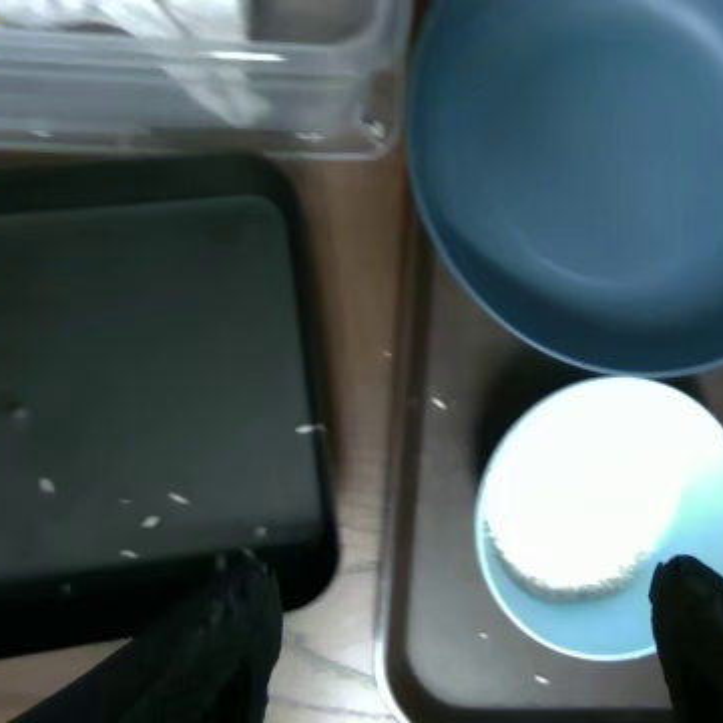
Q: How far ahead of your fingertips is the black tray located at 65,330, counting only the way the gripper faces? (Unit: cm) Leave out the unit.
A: 19.0
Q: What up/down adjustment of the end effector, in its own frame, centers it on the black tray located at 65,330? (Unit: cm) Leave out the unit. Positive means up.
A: -4.0
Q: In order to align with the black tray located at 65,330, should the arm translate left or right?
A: left
